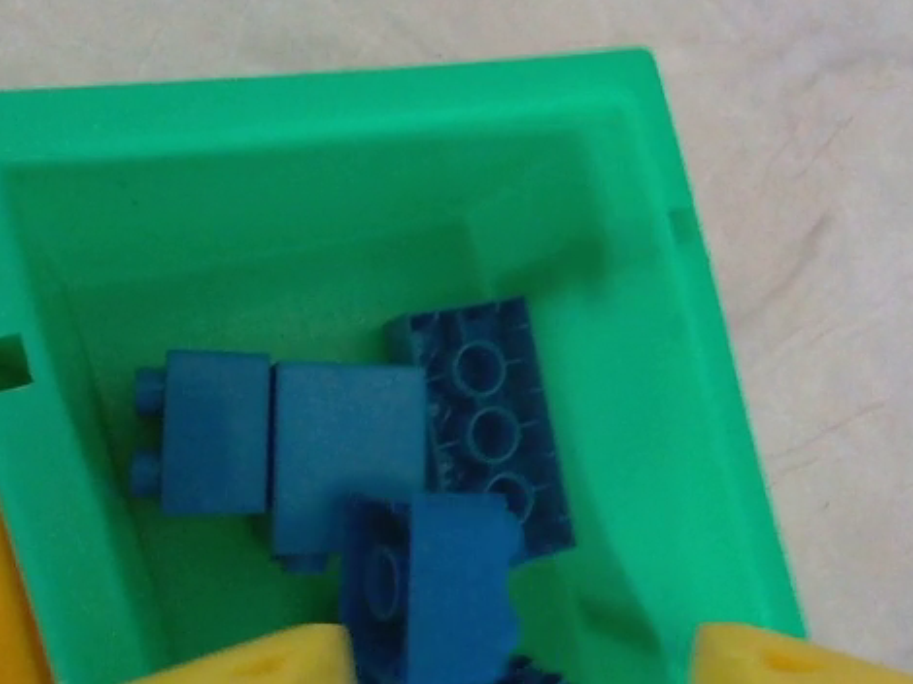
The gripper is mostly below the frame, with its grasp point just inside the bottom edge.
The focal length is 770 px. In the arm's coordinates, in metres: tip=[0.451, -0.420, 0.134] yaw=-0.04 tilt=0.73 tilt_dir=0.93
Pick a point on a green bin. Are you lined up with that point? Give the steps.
Green bin: at (294, 111)
Spot straight below the gripper: (397, 606)
Gap right in the image ≈ -0.024 m
Gap up in the image ≈ 0.078 m
Image right, in the arm's axes = (cos(yaw), sin(yaw)) = (cos(-0.04), sin(-0.04)) = (0.999, -0.040)
Image up, in the arm's axes = (-sin(yaw), cos(yaw)) = (0.040, 0.999)
Move = gap right · image right + gap up · image up = -0.024 · (0.999, -0.040) + 0.078 · (0.040, 0.999) = (-0.021, 0.079) m
Target = tip + move = (0.451, -0.420) + (-0.021, 0.079) = (0.430, -0.341) m
Length of the move = √((-0.021)² + 0.079²) = 0.082 m
Lined up (within 0.02 m)? 0.082 ≥ 0.02, so no
